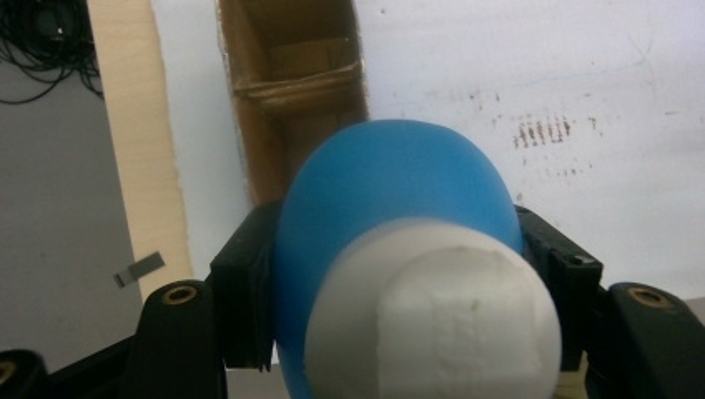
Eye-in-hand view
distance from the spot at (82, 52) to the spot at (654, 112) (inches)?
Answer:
about 50.5 inches
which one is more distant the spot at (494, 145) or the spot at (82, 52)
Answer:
the spot at (82, 52)
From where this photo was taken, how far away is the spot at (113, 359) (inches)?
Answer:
about 2.6 inches
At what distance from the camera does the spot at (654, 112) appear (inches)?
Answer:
about 17.5 inches
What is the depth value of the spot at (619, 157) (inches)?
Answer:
about 17.5 inches
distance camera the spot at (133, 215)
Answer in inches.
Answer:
about 17.9 inches
